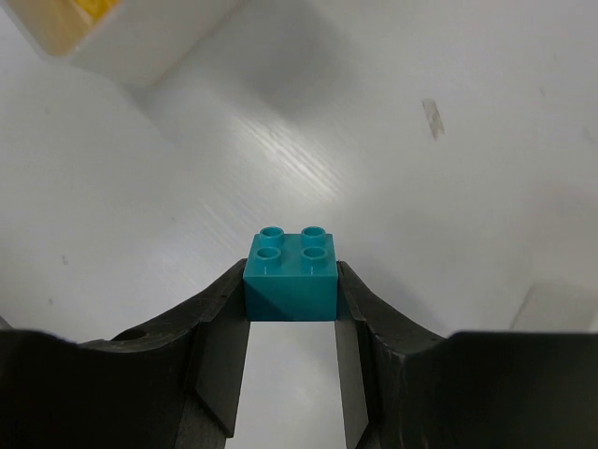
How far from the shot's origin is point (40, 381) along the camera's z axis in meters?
0.036

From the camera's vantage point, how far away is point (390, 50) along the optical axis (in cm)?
28.8

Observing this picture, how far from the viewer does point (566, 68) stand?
0.275m

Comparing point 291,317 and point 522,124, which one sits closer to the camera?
point 291,317

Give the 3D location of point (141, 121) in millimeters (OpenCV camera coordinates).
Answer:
(-142, -86, 312)

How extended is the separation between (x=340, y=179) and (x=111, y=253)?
210 mm

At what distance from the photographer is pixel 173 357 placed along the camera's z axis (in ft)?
0.202

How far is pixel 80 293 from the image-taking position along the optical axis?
0.325 meters

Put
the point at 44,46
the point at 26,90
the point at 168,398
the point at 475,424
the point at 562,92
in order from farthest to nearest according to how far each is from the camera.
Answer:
the point at 26,90 > the point at 562,92 > the point at 44,46 > the point at 168,398 > the point at 475,424

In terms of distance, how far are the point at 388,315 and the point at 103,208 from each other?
0.305 m

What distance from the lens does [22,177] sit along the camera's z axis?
1.068 ft

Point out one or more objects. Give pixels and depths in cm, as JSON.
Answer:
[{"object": "small square cyan lego", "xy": [291, 273], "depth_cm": 12.1}]

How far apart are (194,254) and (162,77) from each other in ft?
0.500

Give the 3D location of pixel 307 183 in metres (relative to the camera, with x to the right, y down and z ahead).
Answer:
(0.000, -0.031, 0.299)

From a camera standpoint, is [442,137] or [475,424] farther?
[442,137]

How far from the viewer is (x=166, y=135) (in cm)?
31.0

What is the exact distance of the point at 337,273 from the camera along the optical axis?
0.125m

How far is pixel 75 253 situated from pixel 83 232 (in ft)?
0.070
